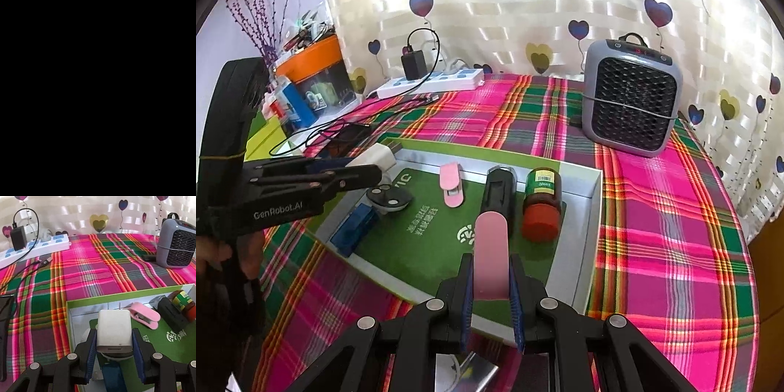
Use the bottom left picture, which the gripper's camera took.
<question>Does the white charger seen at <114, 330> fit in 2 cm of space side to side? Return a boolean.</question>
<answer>false</answer>
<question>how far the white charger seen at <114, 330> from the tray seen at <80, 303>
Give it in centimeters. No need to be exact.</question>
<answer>8</answer>
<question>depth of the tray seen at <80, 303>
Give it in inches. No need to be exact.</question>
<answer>7</answer>
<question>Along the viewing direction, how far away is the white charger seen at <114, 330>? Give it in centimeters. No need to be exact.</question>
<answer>11</answer>
